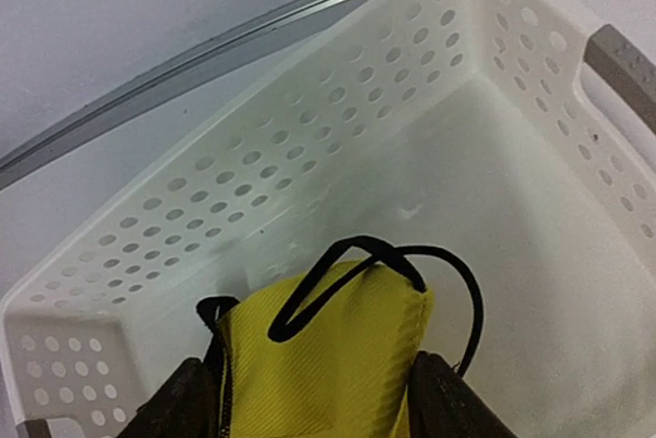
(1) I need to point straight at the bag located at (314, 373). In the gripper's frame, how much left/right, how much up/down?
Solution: Right: 0.1 cm / down: 6.2 cm.
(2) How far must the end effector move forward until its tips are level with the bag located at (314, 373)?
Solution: Around 4.6 cm.
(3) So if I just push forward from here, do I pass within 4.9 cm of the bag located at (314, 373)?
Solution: No.
